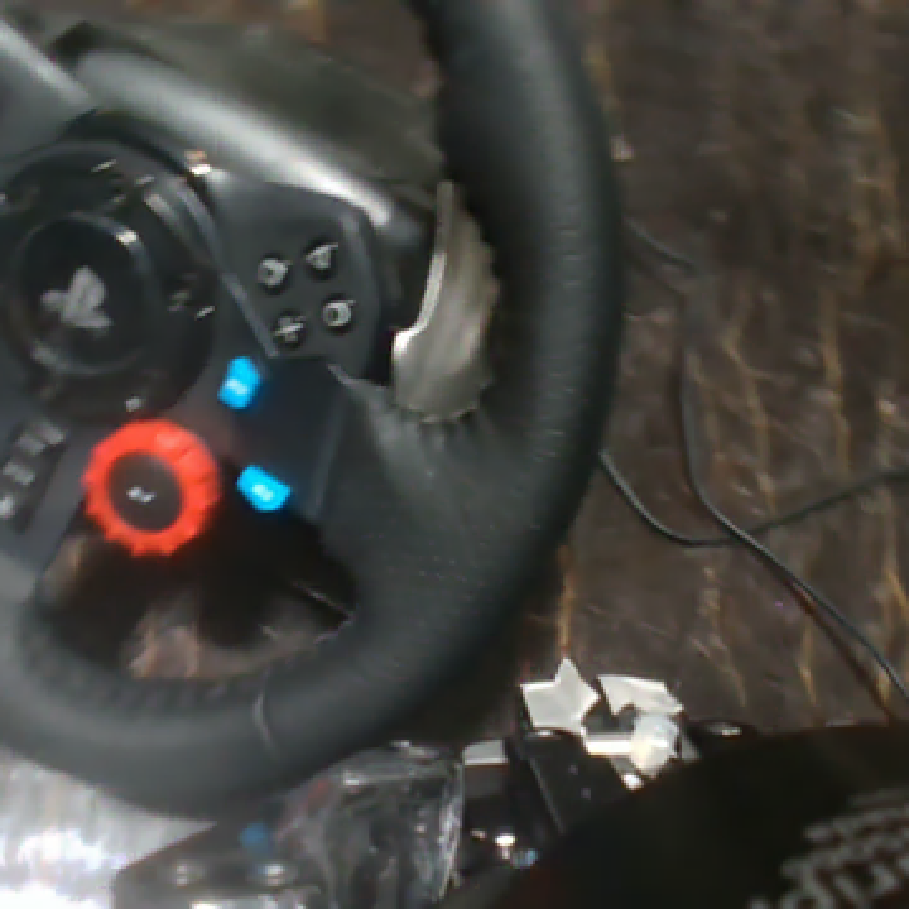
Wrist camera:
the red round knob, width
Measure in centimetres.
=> 3.7 cm
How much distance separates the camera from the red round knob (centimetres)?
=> 30.0 cm
